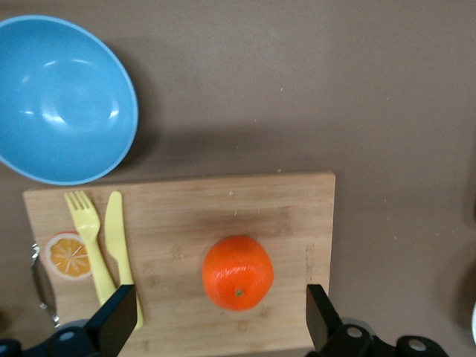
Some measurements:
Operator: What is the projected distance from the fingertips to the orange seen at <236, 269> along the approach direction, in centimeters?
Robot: Looks like 11.0 cm.
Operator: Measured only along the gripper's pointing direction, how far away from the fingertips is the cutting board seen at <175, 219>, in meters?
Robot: 0.151 m in the pointing direction.
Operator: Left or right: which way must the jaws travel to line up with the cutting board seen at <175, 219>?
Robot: Left, I think.
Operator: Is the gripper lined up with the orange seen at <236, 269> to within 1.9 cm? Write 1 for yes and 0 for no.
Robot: 0
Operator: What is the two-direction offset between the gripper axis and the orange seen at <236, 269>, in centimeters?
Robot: The gripper should go 0.7 cm right and 3.2 cm down.
